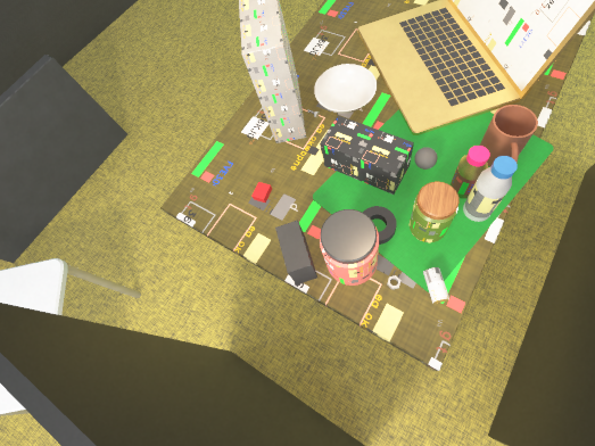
- The mug at (512, 125) — depth?
- Roughly 61.1 centimetres.
- Which of these two is further from the camera: the box at (366, 154), the spot at (331, 220)?
- The box at (366, 154).
- What's the range from the camera to the jar at (434, 212)?
- Roughly 50.9 centimetres.
- Which is at a greater distance from the camera, the laptop at (484, 32) or the spot at (460, 418)?
- The spot at (460, 418).
- Next: depth of the spot at (418, 41) minus depth of the spot at (300, 286).
- Roughly 15.0 centimetres.
- The spot at (290, 269) is how far from the camera?
- Roughly 55.0 centimetres.
- What's the distance between the laptop at (484, 32) and the jar at (434, 212)?
- Roughly 47.3 centimetres.
- For this image, determine the depth of the spot at (446, 46).
- Roughly 74.8 centimetres.
